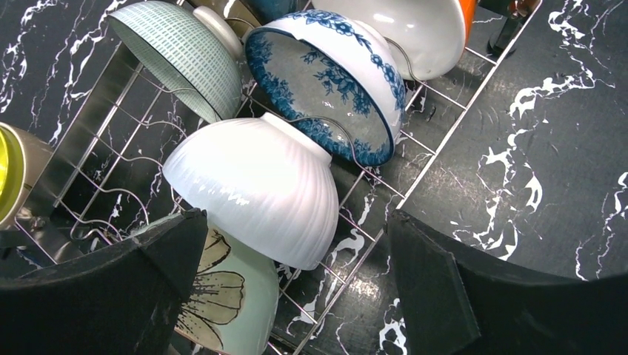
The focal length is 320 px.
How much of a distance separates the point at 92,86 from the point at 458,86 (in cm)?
40.7

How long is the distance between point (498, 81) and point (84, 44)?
18.60 inches

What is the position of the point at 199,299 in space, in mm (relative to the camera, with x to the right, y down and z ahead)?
(-61, 62, 168)

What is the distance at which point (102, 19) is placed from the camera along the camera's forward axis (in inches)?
15.60

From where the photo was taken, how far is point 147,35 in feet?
0.658

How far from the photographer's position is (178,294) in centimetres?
11.5

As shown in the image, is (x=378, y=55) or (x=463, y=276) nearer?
(x=463, y=276)

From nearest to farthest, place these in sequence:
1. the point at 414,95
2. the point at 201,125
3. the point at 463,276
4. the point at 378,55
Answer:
the point at 463,276 → the point at 378,55 → the point at 414,95 → the point at 201,125

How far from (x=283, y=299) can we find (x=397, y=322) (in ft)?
0.336

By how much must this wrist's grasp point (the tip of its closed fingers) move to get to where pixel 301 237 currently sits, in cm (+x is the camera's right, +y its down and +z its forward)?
(0.1, 1.2, 2.1)

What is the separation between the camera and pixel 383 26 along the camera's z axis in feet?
0.766

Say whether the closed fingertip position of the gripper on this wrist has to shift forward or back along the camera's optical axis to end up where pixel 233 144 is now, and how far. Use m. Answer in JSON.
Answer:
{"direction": "forward", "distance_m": 0.023}

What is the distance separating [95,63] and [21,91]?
12.4cm

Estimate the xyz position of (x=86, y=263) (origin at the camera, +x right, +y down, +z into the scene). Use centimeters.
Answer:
(-6.1, 2.2, 8.5)

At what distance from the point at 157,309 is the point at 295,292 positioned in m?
0.206

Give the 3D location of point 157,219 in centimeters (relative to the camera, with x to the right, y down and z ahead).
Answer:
(-16.8, 4.1, 34.2)

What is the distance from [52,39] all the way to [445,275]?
54.2 centimetres

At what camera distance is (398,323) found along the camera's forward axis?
0.268m

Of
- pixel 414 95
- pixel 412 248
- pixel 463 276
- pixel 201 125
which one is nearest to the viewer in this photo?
pixel 463 276

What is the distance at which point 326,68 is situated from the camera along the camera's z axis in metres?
0.247

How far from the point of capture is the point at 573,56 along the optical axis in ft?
0.843

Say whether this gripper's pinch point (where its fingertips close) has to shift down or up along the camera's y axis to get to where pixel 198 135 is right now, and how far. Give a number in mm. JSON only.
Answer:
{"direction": "up", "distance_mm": 43}

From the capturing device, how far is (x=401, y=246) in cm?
13.1

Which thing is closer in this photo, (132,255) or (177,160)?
(132,255)

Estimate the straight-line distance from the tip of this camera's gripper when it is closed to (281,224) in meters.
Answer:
0.017

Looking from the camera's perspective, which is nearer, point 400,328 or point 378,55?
point 378,55

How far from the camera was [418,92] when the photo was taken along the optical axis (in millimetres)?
280
